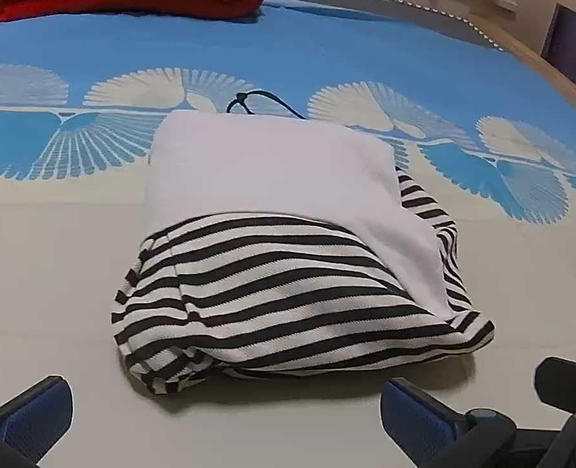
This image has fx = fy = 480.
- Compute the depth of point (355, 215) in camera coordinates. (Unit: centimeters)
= 35
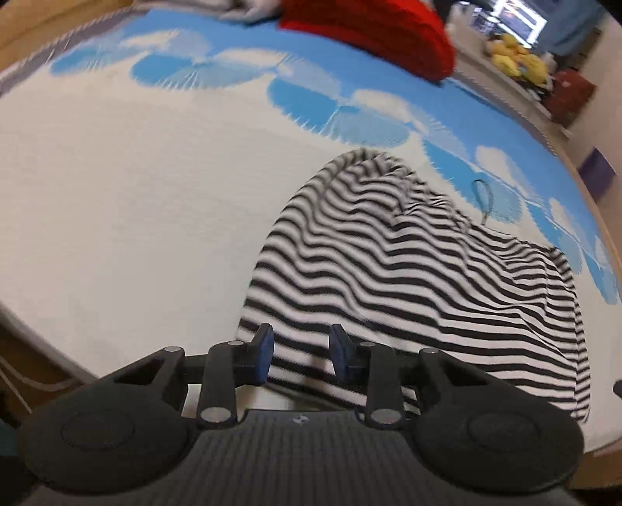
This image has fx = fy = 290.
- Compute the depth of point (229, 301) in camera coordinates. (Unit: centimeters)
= 24
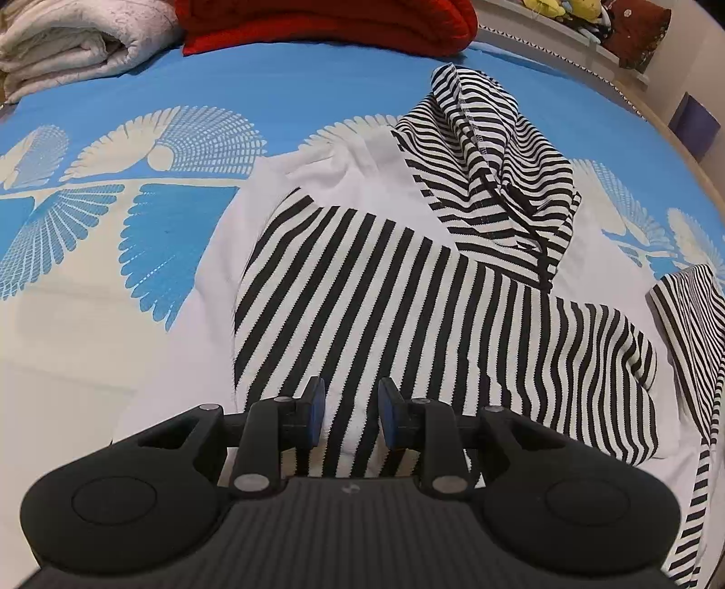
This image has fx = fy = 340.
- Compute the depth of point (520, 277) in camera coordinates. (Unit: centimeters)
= 27
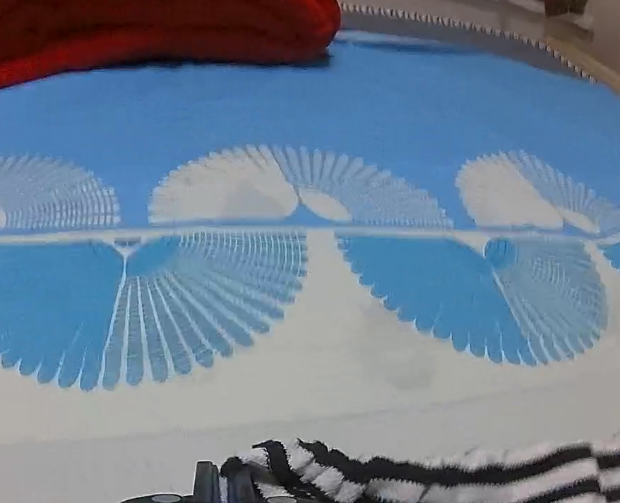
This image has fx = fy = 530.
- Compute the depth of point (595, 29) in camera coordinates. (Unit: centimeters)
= 135
